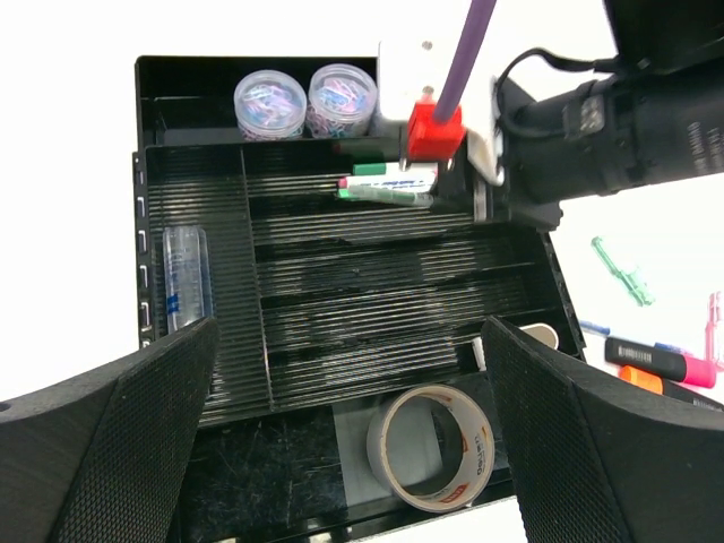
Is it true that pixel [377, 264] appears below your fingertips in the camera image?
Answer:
No.
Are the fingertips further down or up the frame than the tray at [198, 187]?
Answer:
The fingertips are further down in the frame.
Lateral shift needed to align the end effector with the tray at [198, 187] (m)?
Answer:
It comes to 0.136 metres left.
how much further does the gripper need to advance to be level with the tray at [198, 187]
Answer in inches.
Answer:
About 8.9 inches.
